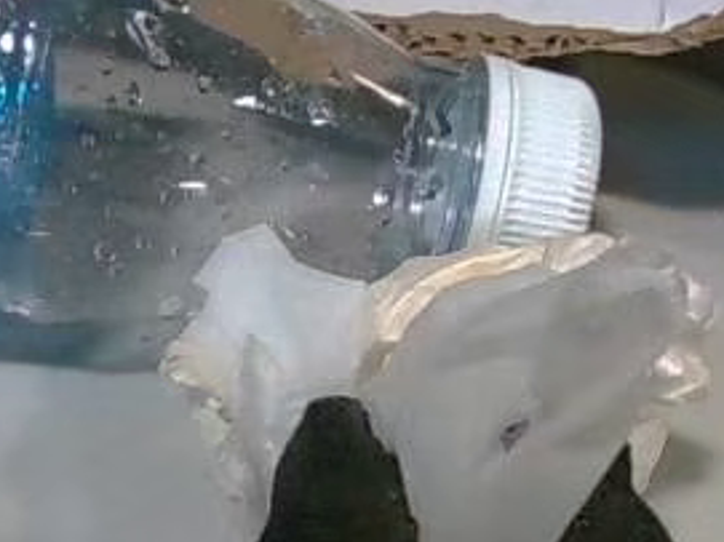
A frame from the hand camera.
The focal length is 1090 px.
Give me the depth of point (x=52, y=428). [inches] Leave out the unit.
5.3
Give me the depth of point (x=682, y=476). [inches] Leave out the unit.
5.2
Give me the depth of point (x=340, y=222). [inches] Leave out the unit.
5.3
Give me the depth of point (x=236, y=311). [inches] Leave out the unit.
4.9
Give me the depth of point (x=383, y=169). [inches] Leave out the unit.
5.3
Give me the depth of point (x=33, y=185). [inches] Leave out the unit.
4.8
